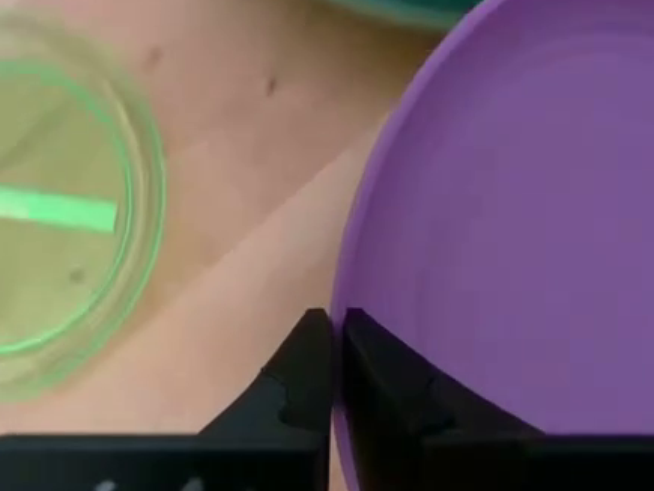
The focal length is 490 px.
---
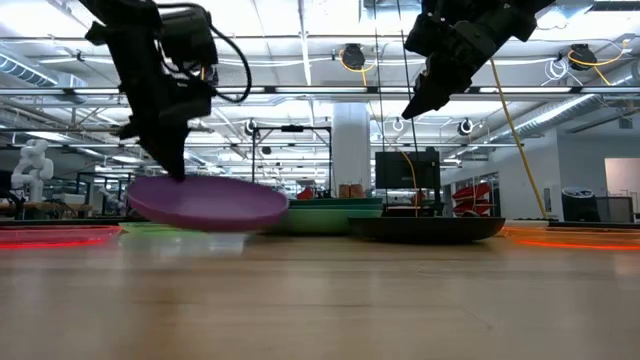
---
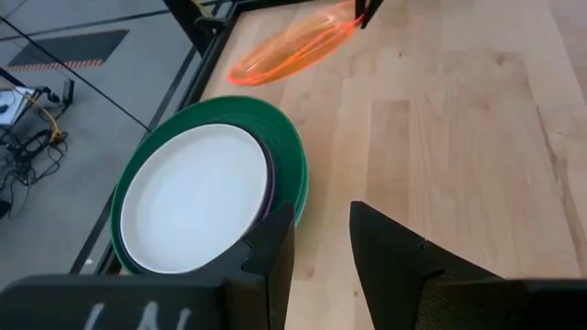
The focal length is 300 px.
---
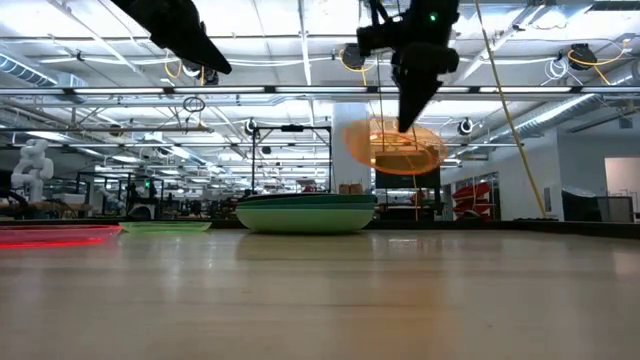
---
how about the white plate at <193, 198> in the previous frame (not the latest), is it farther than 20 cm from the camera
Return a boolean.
True
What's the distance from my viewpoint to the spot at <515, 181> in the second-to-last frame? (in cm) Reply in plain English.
Estimated at 31 cm.
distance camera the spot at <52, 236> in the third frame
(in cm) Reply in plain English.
It's about 168 cm away.
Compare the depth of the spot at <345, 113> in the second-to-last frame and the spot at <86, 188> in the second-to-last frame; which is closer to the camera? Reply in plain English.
the spot at <345, 113> in the second-to-last frame
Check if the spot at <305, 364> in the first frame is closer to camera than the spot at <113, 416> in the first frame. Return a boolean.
True
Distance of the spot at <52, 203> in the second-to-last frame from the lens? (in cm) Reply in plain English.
Estimated at 182 cm.
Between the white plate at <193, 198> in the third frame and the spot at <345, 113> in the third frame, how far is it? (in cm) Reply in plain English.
They're about 23 cm apart.
